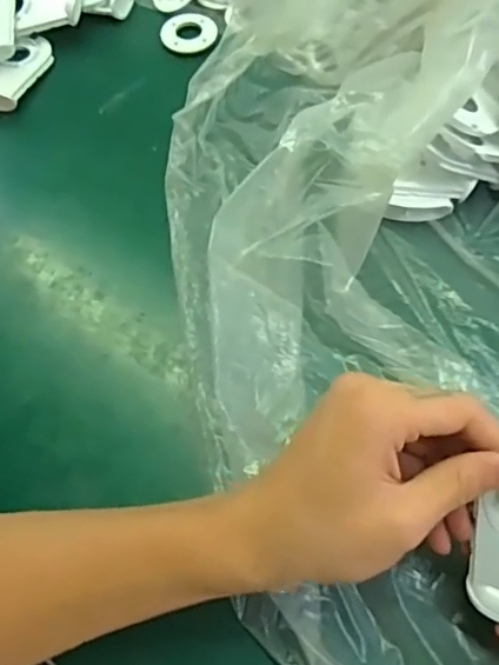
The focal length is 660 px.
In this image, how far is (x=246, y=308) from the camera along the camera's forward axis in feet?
1.238

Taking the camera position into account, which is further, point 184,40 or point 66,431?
point 184,40

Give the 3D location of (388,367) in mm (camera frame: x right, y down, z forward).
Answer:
(81, 19, 388)

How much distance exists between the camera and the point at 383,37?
1.431 ft

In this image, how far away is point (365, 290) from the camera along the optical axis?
0.398m

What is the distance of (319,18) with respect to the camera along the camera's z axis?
413 millimetres

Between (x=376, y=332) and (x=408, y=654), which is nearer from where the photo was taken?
(x=408, y=654)

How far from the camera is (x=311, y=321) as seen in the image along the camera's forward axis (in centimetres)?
39.5

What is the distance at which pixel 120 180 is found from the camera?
17.79 inches

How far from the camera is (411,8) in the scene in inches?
16.88

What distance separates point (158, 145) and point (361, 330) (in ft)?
0.665

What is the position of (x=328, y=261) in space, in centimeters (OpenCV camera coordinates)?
(4.6, -4.2, 38.3)

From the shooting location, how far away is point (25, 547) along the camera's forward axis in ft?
0.953

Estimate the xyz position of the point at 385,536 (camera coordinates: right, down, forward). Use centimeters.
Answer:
(5.4, 8.0, 27.1)

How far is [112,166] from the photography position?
459 millimetres

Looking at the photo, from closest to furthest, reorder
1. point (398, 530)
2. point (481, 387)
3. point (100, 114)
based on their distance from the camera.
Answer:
point (398, 530) < point (481, 387) < point (100, 114)

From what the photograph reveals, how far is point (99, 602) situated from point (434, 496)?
14.9 centimetres

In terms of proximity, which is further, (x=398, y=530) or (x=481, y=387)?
(x=481, y=387)

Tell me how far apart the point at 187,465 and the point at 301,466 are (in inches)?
4.09

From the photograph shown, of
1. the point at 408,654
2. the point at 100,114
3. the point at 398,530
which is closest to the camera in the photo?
the point at 398,530

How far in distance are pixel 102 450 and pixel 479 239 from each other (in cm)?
26.6

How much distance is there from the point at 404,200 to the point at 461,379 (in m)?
0.126

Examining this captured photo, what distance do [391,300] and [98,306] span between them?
0.181m
